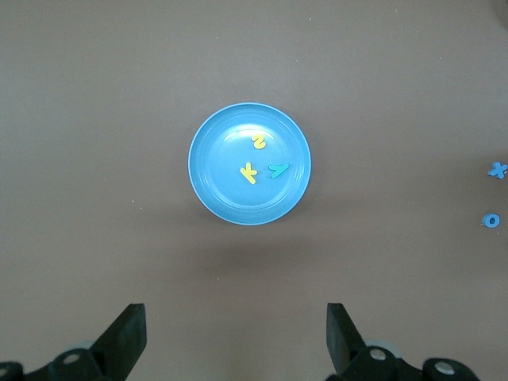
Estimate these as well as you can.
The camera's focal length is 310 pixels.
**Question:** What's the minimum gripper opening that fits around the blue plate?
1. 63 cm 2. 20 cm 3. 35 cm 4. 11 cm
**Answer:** 2. 20 cm

